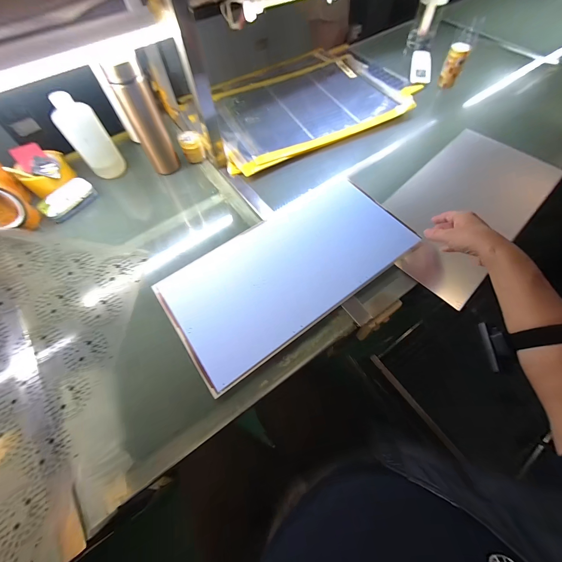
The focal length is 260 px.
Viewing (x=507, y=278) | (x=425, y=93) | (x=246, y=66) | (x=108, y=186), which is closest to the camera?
(x=507, y=278)

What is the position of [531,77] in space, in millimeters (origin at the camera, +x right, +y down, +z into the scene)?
(996, -807, 1032)

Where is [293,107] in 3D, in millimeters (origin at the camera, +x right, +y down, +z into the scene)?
(37, -502, 752)

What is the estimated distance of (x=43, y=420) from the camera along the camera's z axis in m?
0.286

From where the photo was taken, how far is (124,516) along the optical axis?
445 mm

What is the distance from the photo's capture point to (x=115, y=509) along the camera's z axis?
1.164 feet

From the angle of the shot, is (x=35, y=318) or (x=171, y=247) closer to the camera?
(x=35, y=318)

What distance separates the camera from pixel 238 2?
0.444m

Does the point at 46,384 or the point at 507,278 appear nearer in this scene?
the point at 46,384

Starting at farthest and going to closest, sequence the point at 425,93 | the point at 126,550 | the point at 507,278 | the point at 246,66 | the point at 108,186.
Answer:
the point at 246,66, the point at 425,93, the point at 108,186, the point at 126,550, the point at 507,278

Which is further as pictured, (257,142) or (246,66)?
(246,66)

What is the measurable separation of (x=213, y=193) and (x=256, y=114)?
1.039 feet

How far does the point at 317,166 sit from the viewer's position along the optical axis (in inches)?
26.07

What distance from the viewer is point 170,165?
629mm

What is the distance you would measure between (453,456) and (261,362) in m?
0.528

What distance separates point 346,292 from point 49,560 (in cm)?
47.9

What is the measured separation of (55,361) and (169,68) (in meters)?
0.736

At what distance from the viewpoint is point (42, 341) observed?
1.030ft

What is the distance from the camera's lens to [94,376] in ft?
1.002

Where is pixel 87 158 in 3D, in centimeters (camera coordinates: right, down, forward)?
(-43.2, -27.3, 58.0)

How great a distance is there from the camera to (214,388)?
406 mm

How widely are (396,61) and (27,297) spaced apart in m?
1.311

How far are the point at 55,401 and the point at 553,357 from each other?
56.6 cm
